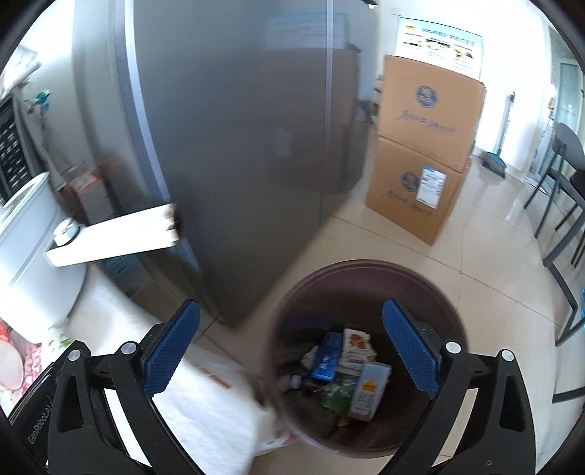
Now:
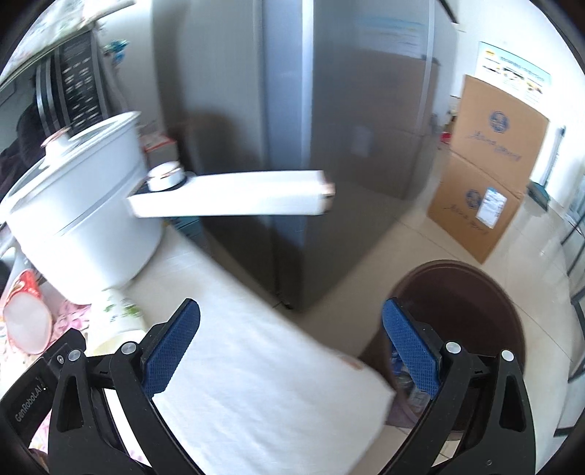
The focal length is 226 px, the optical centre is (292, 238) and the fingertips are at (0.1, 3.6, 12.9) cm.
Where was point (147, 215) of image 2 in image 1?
[62, 264]
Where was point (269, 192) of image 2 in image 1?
[127, 235]
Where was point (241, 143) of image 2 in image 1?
[134, 181]
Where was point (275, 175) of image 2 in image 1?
[134, 216]
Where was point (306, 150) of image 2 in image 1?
[164, 184]
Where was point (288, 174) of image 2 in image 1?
[143, 213]
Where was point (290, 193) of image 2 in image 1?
[143, 232]
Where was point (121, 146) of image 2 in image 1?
[34, 211]
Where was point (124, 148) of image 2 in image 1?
[37, 212]
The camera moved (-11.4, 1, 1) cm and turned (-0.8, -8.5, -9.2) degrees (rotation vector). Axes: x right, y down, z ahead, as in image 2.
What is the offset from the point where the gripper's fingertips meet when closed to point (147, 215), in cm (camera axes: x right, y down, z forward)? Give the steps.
Same point in image 1: (62, 264)
Lens distortion: too large to triangulate
Depth by eye ≈ 20.4 cm
Right of the camera ≈ -15.4 cm
Down from the camera ≈ -2.5 cm
Offset = (right, down, depth) − fingertips = (-15.4, -2.5, 20.4) − (0.1, 3.6, 12.9) = (-15.5, -6.1, 7.5) cm
Is that point where the fingertips would close? no
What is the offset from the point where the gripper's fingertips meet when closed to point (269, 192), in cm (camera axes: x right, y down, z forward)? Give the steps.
Same point in image 1: (127, 235)
Lens distortion: too large to triangulate
Depth by eye ≈ 19.7 cm
Right of the camera = (x − centre x) × depth / focal length = (269 − 292) × 19.7 / 226 = -2.0 cm
Down from the camera = (y − centre y) × depth / focal length = (192 − 238) × 19.7 / 226 = -4.0 cm
Offset = (right, down, depth) − fingertips = (-2.0, -4.0, 19.7) − (0.1, 3.6, 12.9) = (-2.1, -7.6, 6.8) cm
Is that point where the fingertips would close? no
